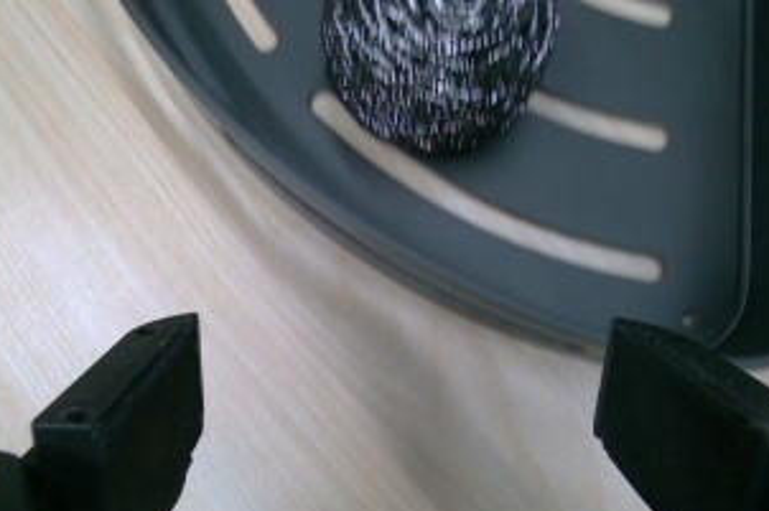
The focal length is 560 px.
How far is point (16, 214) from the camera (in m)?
0.176
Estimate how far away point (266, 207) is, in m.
0.172
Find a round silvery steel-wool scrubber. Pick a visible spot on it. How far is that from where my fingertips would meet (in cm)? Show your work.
Where the fingertips would meet: pixel (389, 337), depth: about 11.2 cm
Round silvery steel-wool scrubber: pixel (434, 59), depth: about 13.6 cm
Forward = object depth - fingertip depth = 13.6 - 11.2 = 2.4 cm
Right of the fingertips: about 1.3 cm
Down from the fingertips: about -6.7 cm
Straight-line distance = sqrt(forward^2 + right^2 + down^2) = sqrt(2.4^2 + 1.3^2 + (-6.7)^2) = 7.2 cm
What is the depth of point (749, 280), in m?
0.160
